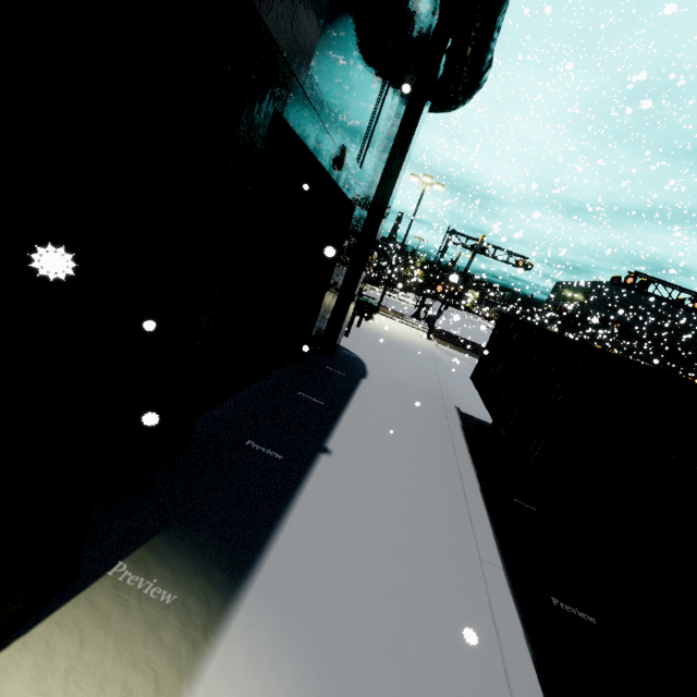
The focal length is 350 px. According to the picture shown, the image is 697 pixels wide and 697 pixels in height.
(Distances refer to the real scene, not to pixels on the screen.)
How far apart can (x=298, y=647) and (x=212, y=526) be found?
150 cm

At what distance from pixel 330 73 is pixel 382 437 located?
645cm

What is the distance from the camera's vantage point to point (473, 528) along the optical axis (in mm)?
5551

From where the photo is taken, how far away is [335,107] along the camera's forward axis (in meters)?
5.70

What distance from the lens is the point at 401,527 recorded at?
4.98 metres

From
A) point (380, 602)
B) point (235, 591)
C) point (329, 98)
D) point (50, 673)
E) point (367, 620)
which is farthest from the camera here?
point (329, 98)

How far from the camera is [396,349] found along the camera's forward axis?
16.9 meters

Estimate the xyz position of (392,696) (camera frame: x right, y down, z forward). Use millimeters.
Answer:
(375, 2960, 2965)

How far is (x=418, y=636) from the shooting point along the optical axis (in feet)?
11.6

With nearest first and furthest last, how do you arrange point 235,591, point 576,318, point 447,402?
point 235,591
point 447,402
point 576,318

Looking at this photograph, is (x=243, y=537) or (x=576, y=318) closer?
(x=243, y=537)

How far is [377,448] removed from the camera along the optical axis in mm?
6922

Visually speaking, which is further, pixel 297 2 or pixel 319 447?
pixel 319 447

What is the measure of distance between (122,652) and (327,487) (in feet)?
9.76

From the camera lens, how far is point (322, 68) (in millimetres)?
4785

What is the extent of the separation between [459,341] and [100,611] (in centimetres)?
2819

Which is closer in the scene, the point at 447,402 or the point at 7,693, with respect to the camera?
the point at 7,693

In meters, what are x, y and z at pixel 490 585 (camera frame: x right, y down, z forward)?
(1.85, 3.08, 4.53)

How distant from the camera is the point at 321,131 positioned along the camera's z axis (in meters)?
5.25

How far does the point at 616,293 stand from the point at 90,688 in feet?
247

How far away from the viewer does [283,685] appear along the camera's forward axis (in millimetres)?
2750

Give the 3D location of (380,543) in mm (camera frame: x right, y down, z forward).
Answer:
(418, 2546, 4539)

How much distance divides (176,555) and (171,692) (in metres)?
1.11
